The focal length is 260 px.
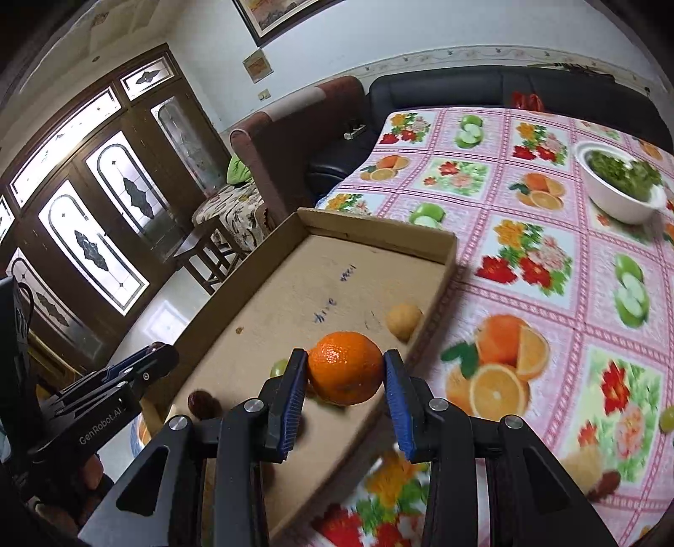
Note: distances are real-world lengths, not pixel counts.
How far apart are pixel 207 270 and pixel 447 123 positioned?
85.64 inches

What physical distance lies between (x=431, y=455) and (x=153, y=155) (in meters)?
3.26

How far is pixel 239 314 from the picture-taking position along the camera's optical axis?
0.28 m

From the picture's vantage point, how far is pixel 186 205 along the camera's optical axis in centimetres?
254.8

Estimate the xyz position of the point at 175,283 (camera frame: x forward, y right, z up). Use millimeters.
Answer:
(2427, -1859, 63)

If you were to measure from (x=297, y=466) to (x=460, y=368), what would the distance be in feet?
0.45

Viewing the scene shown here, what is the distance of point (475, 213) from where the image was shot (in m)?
0.26

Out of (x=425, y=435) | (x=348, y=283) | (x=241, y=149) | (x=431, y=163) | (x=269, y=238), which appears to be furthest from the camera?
(x=241, y=149)

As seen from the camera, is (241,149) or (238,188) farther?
(238,188)

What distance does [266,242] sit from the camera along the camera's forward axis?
0.30 meters

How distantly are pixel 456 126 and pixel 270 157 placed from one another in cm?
102.8

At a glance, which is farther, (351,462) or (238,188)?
(238,188)

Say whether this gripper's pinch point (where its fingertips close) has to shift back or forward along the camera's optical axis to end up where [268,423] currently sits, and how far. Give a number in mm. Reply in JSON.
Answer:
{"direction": "back", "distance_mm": 61}

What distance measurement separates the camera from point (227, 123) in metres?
2.46

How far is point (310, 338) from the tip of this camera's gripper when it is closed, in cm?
10.2

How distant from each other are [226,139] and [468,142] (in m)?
3.27

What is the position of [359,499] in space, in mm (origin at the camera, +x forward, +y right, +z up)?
(130, 11, -139)

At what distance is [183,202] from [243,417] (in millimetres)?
3244

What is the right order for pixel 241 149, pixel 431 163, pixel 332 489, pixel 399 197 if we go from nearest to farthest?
pixel 332 489
pixel 399 197
pixel 431 163
pixel 241 149

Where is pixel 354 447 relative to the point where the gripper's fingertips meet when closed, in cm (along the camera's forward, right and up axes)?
(1.5, 0.6, -6.4)

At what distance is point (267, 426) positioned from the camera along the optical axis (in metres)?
0.07

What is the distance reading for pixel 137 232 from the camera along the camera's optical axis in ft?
7.03

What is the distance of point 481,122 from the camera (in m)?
0.33

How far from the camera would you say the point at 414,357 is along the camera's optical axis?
186mm

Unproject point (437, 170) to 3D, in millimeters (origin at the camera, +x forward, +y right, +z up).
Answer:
(341, 141, 178)

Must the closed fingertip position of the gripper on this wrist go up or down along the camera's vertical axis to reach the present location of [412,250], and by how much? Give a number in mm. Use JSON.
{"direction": "up", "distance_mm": 75}

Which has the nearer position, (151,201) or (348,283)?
(348,283)
